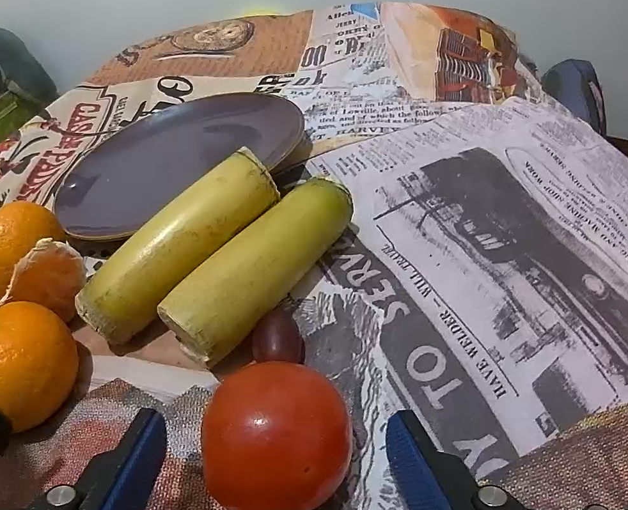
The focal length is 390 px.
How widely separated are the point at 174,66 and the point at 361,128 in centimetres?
35.3

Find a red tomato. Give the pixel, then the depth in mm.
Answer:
[276, 440], 90 mm

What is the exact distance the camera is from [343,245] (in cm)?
20.4

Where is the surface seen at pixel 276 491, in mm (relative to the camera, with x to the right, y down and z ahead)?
(-9, 60, 88)

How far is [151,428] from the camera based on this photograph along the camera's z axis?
0.285 feet

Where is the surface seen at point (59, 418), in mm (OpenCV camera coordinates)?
(-107, 66, 131)

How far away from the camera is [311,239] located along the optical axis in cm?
17.8

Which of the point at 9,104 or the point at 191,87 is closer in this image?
the point at 191,87

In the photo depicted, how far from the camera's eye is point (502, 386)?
0.435ft

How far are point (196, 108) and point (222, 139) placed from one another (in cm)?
6.6

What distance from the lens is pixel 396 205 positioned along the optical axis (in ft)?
0.719

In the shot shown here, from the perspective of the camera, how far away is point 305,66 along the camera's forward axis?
46.6 centimetres

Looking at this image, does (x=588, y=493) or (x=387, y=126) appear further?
(x=387, y=126)

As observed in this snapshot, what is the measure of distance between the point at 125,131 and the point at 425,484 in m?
0.359

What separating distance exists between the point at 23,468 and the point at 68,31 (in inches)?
64.87

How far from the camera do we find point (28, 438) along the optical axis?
122 millimetres

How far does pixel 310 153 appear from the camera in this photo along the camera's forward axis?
0.266 meters

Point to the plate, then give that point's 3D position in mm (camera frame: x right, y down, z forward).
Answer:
(183, 165), at (-95, -69, 280)

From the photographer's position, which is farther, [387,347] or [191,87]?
[191,87]
